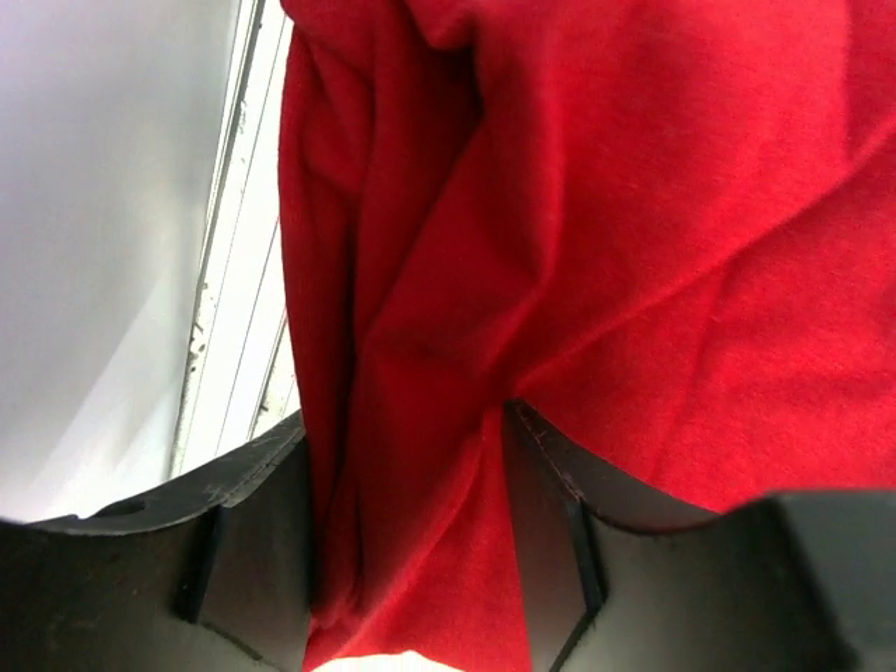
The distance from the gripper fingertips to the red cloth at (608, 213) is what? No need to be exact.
7 centimeters.
